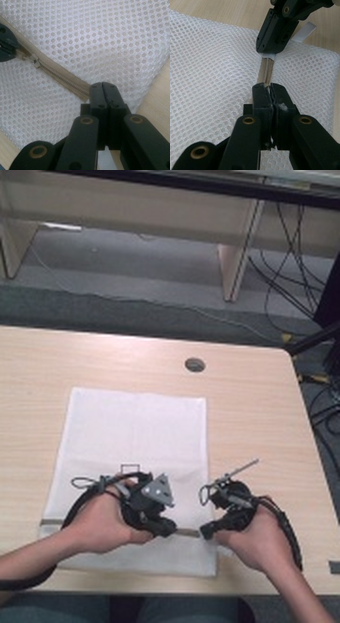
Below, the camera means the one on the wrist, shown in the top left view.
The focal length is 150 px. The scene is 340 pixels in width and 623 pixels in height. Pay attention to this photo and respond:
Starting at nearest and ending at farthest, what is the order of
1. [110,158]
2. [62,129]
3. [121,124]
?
[121,124] → [110,158] → [62,129]

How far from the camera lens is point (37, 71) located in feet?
0.392

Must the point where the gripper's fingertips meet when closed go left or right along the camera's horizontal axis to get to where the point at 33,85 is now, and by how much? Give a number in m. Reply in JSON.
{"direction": "left", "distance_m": 0.051}

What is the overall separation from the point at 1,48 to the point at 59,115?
59 millimetres

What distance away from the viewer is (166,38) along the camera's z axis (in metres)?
0.103

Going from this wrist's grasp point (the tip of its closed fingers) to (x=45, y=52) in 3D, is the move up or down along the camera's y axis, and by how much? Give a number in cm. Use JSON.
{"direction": "up", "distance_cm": 3.2}

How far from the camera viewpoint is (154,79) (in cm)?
10.5

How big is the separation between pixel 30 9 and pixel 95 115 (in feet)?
0.345

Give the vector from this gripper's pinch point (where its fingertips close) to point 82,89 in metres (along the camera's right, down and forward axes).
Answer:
(-0.013, -0.003, 0.001)

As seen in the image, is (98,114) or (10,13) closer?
(98,114)

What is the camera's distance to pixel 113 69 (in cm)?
11.0

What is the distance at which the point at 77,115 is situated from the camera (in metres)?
0.110

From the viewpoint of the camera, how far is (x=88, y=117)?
68 millimetres

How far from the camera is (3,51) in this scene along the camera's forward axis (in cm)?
8.9

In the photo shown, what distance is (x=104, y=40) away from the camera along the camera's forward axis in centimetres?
11.3

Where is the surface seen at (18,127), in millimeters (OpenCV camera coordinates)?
(-53, 33, 122)

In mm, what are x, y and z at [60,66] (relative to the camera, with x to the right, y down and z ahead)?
(-19, -14, 118)

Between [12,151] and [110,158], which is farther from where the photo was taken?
[12,151]

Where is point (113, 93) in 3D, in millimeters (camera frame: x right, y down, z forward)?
(15, 5, 80)

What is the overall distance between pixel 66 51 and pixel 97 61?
2.5cm

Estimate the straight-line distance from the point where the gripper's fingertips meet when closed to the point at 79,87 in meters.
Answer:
0.015

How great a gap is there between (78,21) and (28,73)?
0.182 feet

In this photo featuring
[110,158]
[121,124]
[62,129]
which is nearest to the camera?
[121,124]

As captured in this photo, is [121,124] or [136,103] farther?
[136,103]

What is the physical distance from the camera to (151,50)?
0.104 metres

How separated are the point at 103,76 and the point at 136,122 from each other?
5.4 centimetres

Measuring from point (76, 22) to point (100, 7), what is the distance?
0.82 inches
